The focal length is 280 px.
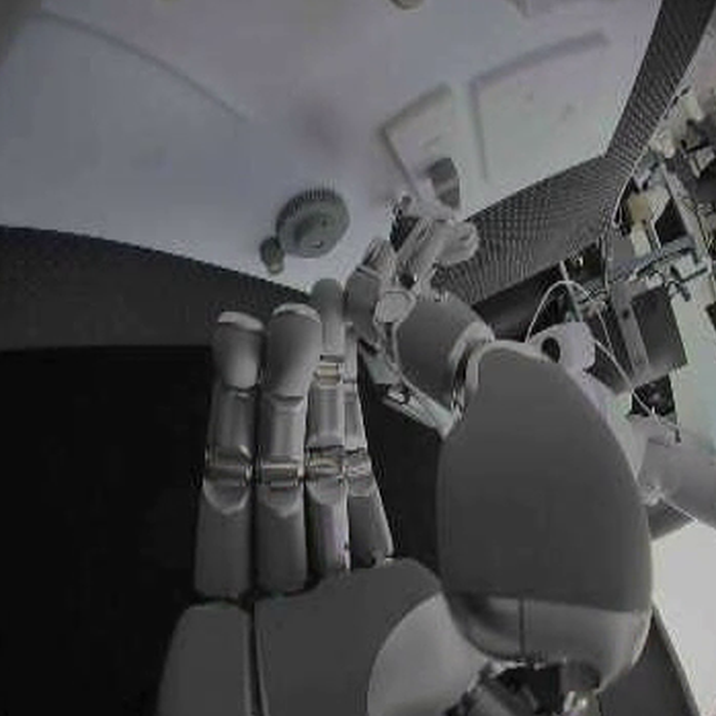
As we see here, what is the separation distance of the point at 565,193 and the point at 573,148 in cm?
10.4

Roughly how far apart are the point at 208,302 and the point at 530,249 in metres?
0.53

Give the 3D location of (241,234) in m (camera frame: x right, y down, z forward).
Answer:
(-0.097, -0.082, 0.212)

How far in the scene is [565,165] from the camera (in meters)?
0.23

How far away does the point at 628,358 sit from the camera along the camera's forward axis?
2.576 feet

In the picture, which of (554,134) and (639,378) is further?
(639,378)

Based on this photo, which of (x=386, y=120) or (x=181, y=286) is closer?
(x=386, y=120)

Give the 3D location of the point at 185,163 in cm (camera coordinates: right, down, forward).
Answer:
(-10.4, -9.4, 13.6)

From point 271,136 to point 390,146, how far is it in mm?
85

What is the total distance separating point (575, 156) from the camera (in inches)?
8.64

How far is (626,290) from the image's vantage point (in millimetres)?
811

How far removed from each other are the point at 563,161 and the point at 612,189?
0.619ft

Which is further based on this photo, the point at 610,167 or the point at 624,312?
the point at 624,312

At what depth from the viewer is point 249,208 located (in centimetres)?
19.2

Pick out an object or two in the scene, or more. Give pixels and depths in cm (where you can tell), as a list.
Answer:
- small gear (310,220): 20.9 cm
- board (156,97)

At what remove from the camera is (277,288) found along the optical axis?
12.22 inches

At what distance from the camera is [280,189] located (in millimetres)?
189

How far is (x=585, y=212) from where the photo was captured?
1.130 ft
